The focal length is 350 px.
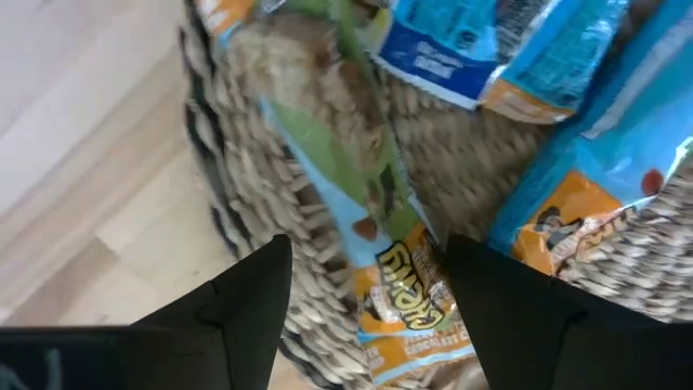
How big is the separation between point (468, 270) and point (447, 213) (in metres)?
0.031

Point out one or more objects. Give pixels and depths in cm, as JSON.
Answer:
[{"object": "green-and-blue bar", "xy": [392, 260], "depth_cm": 10.2}]

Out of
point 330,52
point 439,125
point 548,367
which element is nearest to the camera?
point 548,367

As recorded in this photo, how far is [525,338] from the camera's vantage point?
0.070 m

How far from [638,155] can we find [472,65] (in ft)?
0.162

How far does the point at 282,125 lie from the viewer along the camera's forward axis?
0.093 m

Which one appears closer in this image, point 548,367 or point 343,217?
point 548,367

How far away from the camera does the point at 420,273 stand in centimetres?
10.6

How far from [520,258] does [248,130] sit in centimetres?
9.1

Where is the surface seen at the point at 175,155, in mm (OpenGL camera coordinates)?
(-57, 13, -118)

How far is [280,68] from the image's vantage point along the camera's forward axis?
0.294ft

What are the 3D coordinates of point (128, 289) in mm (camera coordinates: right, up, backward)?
(-79, -35, -127)

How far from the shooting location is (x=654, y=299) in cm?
12.7

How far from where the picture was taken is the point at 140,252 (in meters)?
0.125

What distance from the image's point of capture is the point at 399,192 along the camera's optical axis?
104mm

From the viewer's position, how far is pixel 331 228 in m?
0.121

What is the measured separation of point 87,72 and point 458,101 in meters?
0.117

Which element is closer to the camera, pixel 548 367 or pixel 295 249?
pixel 548 367
